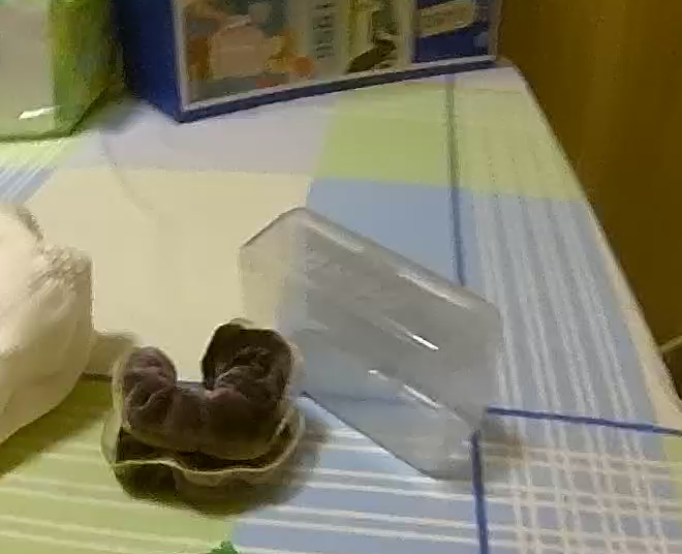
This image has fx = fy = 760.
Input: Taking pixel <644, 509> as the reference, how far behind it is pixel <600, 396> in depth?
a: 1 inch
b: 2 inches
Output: b
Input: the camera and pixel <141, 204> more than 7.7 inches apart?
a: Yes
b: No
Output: a
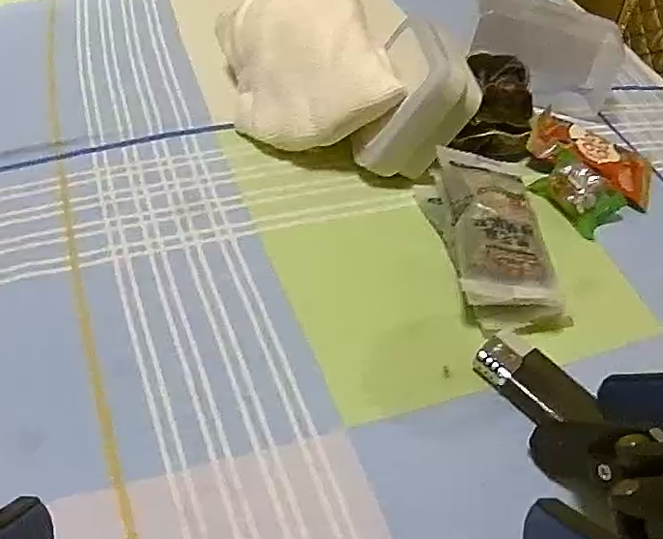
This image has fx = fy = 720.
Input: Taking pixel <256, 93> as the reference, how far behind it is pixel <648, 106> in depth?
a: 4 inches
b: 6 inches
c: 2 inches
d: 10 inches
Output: a
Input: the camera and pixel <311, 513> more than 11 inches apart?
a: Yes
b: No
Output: b
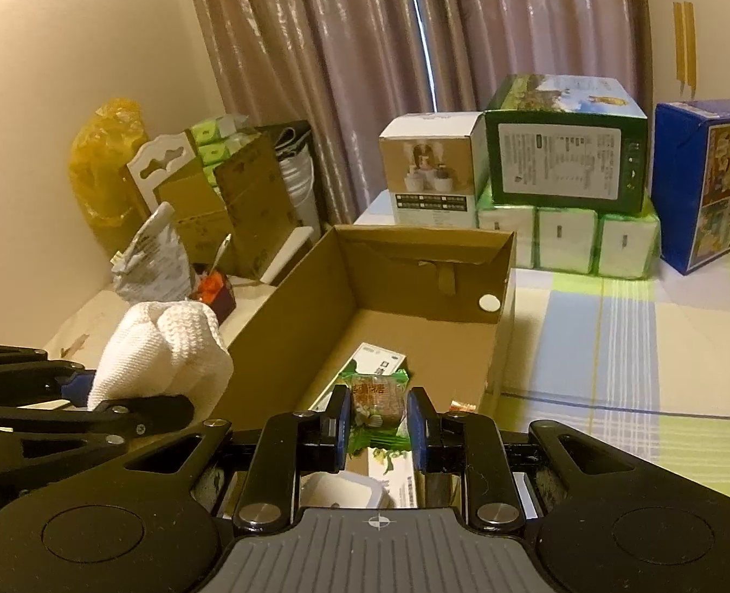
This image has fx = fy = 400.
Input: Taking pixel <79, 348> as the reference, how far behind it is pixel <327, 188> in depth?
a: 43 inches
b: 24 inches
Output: b
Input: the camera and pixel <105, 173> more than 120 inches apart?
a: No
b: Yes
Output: a
